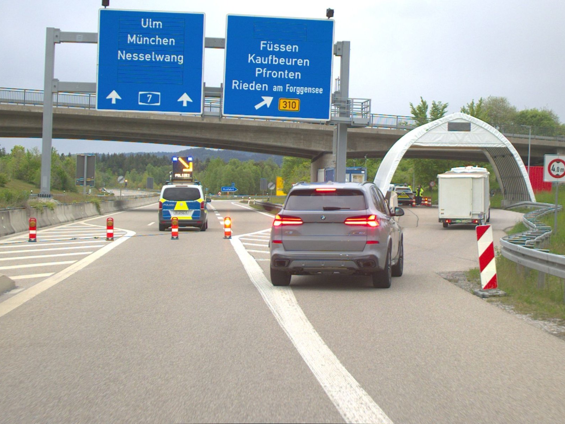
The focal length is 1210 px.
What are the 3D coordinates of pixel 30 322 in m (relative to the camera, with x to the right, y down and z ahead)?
(-2.99, 1.30, 14.32)

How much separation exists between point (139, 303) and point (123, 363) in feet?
19.3

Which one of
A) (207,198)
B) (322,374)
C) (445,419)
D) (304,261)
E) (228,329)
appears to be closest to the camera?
(445,419)

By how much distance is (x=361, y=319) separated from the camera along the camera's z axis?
15.2 meters

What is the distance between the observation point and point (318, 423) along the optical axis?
820cm

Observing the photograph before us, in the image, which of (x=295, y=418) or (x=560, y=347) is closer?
(x=295, y=418)

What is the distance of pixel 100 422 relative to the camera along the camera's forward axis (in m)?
8.08

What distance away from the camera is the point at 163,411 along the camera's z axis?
854 centimetres

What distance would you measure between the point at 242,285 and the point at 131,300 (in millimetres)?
3453

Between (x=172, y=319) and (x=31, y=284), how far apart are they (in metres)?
5.91

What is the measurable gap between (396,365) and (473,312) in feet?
17.7

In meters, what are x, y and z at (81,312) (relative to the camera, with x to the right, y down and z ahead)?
(-2.59, 1.29, 15.54)

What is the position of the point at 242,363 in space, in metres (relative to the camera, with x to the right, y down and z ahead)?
(-0.37, 1.38, 11.14)

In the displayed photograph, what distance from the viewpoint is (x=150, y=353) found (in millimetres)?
11620

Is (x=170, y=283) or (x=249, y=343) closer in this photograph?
(x=249, y=343)

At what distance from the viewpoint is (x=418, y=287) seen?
67.4 ft

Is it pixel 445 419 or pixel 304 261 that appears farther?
pixel 304 261

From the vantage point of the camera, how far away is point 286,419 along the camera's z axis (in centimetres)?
831

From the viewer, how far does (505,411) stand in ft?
28.4

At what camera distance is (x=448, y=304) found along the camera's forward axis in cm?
1761

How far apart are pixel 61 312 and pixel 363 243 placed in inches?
207

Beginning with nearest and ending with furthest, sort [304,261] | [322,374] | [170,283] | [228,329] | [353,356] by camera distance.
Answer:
1. [322,374]
2. [353,356]
3. [228,329]
4. [304,261]
5. [170,283]

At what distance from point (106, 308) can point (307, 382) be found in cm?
673
